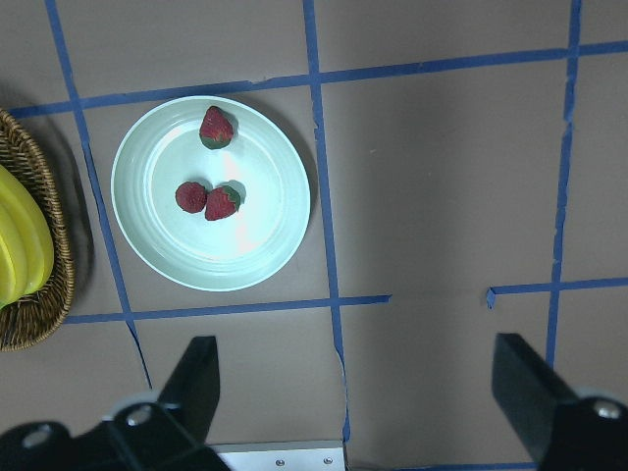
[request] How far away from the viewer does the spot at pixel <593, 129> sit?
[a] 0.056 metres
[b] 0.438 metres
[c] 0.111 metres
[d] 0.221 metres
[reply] b
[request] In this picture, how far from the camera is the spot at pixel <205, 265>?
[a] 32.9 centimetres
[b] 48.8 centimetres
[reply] b
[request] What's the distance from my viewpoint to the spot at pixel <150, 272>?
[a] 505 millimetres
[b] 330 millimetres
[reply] a
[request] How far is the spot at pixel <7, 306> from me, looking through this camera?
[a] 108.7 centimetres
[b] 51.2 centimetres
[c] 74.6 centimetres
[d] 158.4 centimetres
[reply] b
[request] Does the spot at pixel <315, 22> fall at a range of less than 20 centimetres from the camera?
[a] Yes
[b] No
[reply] b
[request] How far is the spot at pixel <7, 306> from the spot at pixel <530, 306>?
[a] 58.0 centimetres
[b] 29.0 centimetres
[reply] a
